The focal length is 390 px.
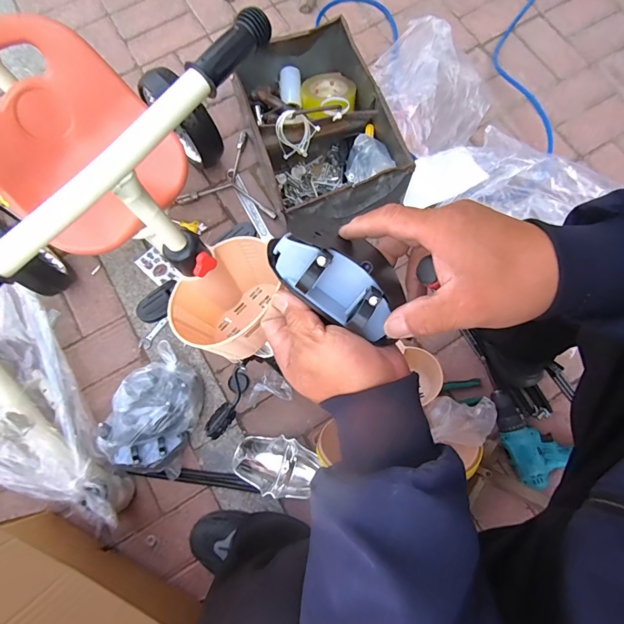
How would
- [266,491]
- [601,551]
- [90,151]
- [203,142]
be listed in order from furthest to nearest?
[203,142] → [266,491] → [90,151] → [601,551]

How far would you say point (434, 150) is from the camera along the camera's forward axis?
0.91 meters

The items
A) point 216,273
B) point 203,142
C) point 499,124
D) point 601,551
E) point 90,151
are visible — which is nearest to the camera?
point 601,551

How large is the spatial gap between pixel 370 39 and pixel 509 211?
0.56 meters

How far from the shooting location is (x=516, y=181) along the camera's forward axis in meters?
0.86

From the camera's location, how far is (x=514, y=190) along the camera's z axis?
34.28 inches

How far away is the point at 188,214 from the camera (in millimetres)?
892

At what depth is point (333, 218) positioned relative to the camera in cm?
79.6

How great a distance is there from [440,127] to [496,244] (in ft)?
2.61

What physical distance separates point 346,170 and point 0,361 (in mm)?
789

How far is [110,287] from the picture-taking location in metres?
0.85

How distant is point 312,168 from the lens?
0.92 metres

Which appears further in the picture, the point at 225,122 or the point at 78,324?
the point at 225,122

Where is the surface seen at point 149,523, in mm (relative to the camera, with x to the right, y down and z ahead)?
(-301, 394, 736)

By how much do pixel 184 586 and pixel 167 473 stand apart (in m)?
0.20

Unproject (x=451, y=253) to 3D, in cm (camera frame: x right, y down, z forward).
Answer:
(9.1, -3.8, 25.4)

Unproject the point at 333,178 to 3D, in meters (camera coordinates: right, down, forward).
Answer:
(0.050, -0.303, 0.889)

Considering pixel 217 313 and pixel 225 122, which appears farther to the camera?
pixel 225 122

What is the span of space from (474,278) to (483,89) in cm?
91.5

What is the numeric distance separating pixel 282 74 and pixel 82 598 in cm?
98.6

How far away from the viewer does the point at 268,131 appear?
0.79 m

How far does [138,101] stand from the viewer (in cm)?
56.3

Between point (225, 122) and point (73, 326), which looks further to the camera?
point (225, 122)
